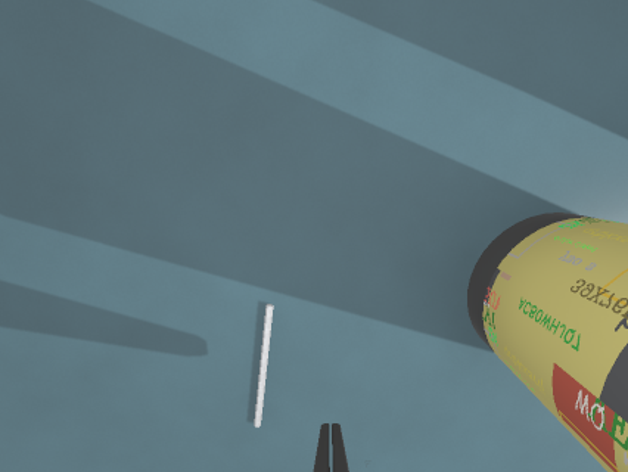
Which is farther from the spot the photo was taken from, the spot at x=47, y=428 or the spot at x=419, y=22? The spot at x=47, y=428.
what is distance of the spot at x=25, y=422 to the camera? 6.2 inches.
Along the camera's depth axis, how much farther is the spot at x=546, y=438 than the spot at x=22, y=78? 1.0 inches.
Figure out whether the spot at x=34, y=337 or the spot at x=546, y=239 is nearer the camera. The spot at x=546, y=239.
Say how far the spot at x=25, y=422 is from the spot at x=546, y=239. 8.8 inches.
